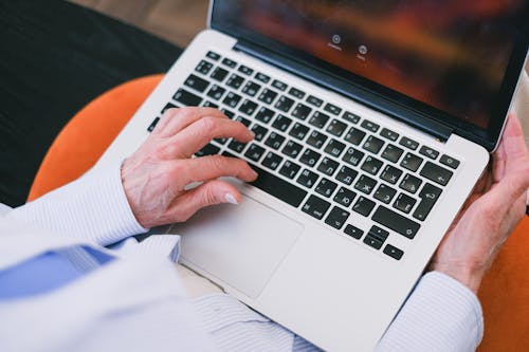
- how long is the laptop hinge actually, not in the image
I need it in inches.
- Roughly 9.3 in at its longest.
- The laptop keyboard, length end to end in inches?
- 10.8 in, roughly.
